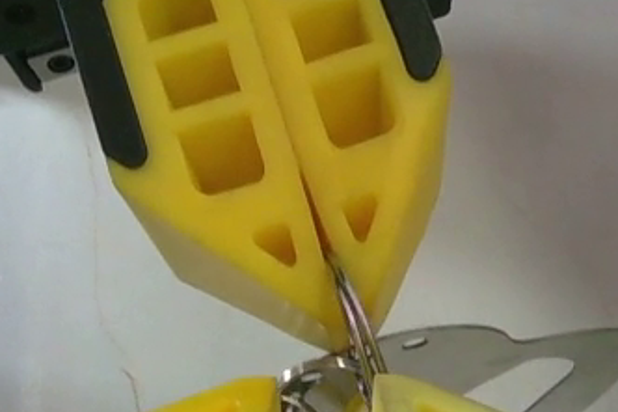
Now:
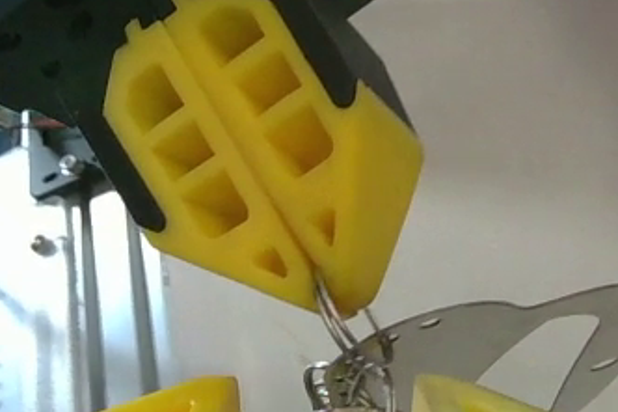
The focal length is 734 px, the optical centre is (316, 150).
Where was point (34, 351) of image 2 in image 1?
out of view
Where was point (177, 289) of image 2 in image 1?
out of view
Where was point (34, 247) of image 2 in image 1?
out of view
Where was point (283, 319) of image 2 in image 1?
[111, 331]
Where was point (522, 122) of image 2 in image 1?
hidden
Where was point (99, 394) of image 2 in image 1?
out of view
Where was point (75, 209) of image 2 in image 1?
out of view
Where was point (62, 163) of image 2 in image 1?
out of view
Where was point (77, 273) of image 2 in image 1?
out of view
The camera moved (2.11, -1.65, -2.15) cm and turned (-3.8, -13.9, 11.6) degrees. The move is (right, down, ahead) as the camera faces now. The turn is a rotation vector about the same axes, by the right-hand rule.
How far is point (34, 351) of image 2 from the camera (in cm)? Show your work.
Match in image 1: out of view, so can't triangulate
Depth by eye ~ 39.2 cm
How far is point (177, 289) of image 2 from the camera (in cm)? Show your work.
Match in image 1: out of view, so can't triangulate
Depth by eye ~ 38.3 cm
